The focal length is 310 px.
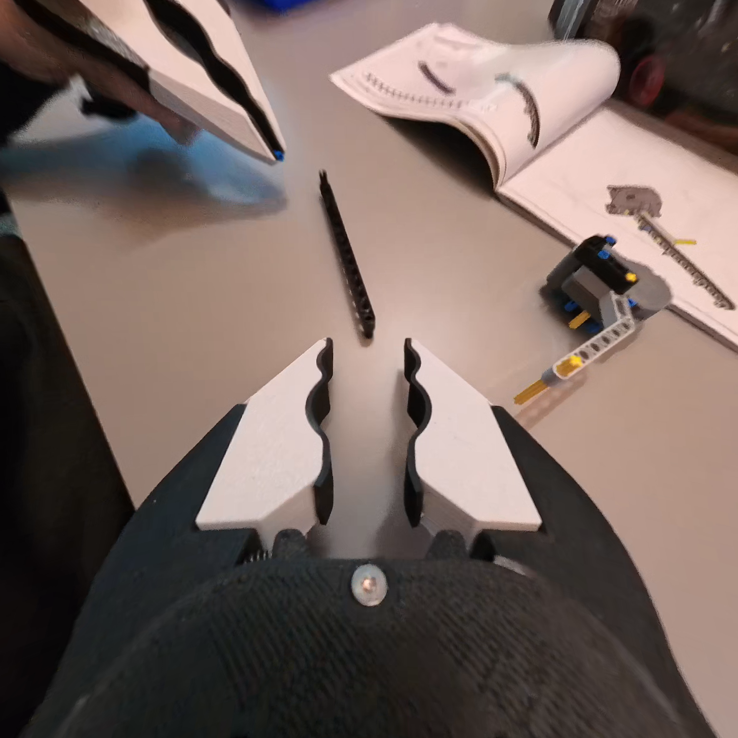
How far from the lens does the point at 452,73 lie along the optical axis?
0.836ft

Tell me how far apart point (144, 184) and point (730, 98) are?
1.339ft

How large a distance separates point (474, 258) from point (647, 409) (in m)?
0.124

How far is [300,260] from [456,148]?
149 mm

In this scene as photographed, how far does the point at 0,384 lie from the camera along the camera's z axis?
0.544 ft

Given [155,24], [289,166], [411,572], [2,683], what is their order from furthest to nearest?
[289,166] → [155,24] → [2,683] → [411,572]

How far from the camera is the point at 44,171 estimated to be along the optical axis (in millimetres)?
229

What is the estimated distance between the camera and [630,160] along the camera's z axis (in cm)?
22.1

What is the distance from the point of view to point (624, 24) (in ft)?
0.725

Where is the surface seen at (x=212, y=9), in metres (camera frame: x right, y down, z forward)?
(-0.083, -0.191, 0.164)

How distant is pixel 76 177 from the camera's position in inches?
8.91

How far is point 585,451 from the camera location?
6.02 inches

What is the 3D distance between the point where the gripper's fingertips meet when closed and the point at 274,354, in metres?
0.058

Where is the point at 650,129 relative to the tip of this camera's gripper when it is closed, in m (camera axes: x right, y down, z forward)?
(0.213, -0.167, 0.082)

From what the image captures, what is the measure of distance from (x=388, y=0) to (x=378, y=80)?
130 mm

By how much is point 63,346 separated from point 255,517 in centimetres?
20.1

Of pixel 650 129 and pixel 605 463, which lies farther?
pixel 650 129

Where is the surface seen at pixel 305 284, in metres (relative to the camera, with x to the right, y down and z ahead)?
(-0.039, -0.052, 0.191)

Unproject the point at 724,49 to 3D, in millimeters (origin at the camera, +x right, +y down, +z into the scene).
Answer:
(227, -204, 198)

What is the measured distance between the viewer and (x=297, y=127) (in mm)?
243

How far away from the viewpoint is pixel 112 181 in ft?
0.737

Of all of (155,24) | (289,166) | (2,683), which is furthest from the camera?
(289,166)

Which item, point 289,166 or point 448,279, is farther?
point 289,166

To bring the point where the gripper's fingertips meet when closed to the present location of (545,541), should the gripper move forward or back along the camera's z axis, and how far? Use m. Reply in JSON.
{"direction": "back", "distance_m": 0.093}

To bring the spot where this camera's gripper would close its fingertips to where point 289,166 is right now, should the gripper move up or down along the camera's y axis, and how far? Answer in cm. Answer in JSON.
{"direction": "up", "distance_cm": 13.5}

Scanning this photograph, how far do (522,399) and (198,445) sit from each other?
13.1 centimetres

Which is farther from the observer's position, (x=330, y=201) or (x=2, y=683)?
(x=330, y=201)
